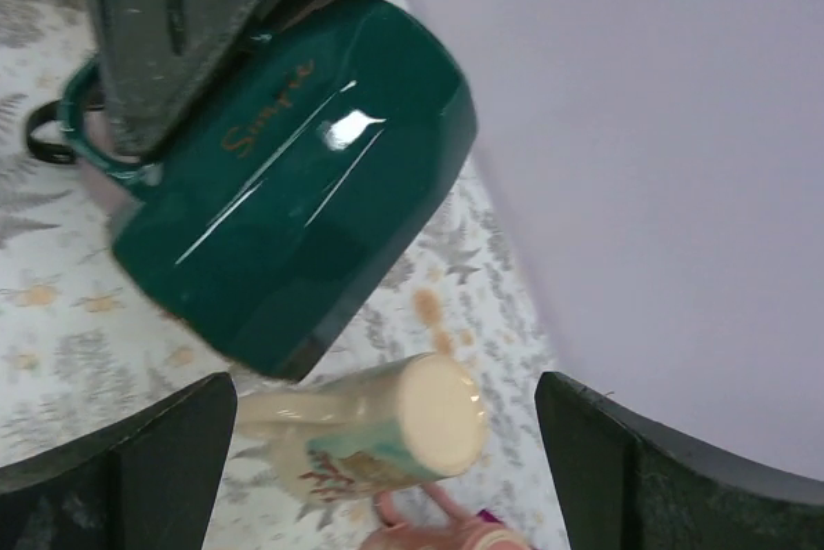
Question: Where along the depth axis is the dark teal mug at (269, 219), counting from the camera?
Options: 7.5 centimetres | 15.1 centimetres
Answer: 15.1 centimetres

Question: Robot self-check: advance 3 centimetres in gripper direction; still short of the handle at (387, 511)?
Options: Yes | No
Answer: Yes

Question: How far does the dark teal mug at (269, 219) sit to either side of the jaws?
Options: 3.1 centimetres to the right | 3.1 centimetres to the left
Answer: 3.1 centimetres to the left

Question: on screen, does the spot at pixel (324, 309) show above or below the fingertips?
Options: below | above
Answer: above

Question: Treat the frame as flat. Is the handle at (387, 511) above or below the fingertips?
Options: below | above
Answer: below

